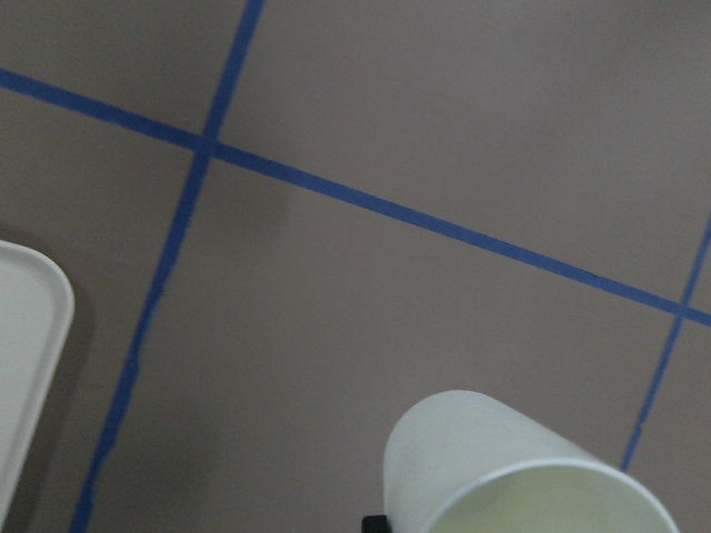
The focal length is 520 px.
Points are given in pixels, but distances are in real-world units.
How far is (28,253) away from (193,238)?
88 mm

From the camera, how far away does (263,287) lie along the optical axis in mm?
333

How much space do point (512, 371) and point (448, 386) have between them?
0.176 ft

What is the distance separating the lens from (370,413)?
1.197ft

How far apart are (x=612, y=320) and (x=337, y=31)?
0.990 ft

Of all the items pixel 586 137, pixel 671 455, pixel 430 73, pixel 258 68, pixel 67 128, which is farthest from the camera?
pixel 671 455

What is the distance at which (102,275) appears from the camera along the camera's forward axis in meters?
0.306

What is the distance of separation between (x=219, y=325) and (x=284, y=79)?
6.29 inches

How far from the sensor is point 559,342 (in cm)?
40.1

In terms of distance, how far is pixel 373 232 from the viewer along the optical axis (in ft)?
1.144

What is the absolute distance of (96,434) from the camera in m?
0.316

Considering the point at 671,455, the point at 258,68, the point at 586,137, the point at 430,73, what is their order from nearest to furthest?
the point at 258,68 → the point at 430,73 → the point at 586,137 → the point at 671,455

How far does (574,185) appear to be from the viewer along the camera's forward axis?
1.270 feet

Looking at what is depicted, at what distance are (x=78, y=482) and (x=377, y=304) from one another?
0.713 ft

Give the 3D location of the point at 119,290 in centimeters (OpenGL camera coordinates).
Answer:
(-14.2, -1.3, -30.9)

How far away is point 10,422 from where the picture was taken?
0.981 feet

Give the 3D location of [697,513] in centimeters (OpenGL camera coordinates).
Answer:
(31.1, -22.3, -46.8)

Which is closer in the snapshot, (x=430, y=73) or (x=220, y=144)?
(x=220, y=144)

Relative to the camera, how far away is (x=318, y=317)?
1.134 feet

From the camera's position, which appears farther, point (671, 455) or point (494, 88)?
point (671, 455)

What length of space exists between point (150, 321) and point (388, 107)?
0.204 meters

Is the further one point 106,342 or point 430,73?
point 430,73

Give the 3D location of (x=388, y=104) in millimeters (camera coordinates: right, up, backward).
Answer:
(21, 109, -341)
